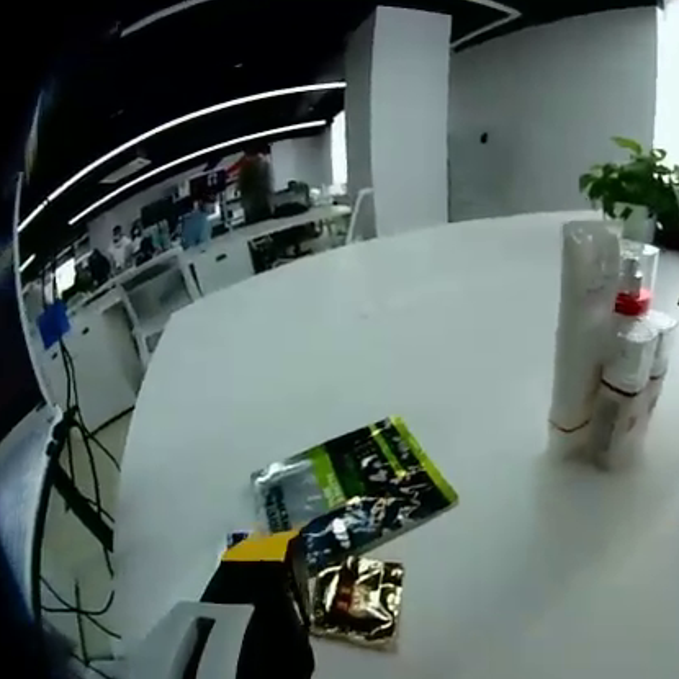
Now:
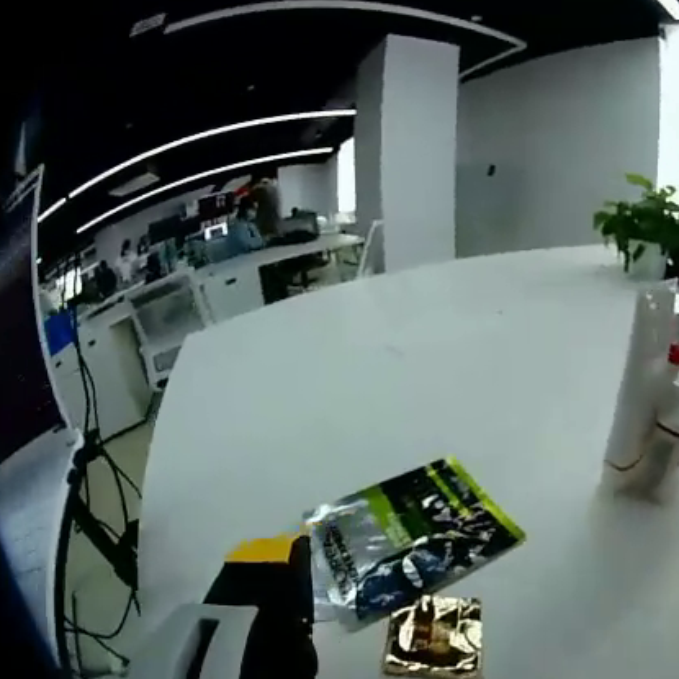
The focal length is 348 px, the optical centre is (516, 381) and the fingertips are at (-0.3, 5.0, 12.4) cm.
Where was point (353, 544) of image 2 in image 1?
[292, 503]
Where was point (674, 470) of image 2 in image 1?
[626, 433]
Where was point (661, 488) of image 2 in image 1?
[610, 452]
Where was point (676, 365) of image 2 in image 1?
[625, 316]
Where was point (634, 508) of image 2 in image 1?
[581, 472]
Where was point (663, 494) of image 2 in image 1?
[612, 459]
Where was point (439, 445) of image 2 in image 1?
[389, 406]
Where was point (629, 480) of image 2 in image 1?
[577, 443]
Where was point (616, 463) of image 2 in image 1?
[560, 424]
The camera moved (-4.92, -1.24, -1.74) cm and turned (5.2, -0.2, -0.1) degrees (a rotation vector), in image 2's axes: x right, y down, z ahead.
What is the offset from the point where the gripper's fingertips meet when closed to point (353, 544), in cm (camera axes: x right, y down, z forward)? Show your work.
Same point in image 1: (292, 503)
Lens distortion: too large to triangulate
Depth by eye ≈ 23.1 cm
Right of the camera ≈ -12.9 cm
Down from the camera ≈ 12.9 cm
Offset = (right, down, depth) - fingertips = (-12.9, 12.9, 23.1) - (-0.3, 5.0, 12.4) = (-12.6, 7.9, 10.7) cm
Between the fingers? no
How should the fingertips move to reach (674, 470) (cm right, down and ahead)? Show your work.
Same point in image 1: (626, 433)
Lens distortion: too large to triangulate
Depth by eye ≈ 26.0 cm
Right of the camera ≈ 13.1 cm
Down from the camera ≈ 7.3 cm
Offset = (right, down, depth) - fingertips = (13.1, 7.3, 26.0) - (-0.3, 5.0, 12.4) = (13.4, 2.3, 13.6) cm
Between the fingers? no
